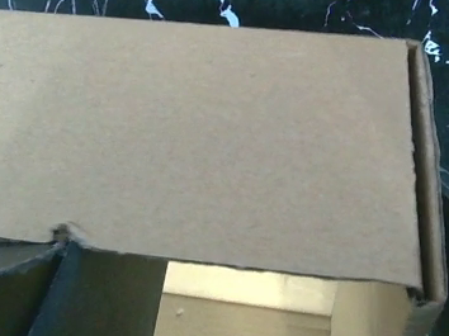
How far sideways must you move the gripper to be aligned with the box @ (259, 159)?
0.5 cm left
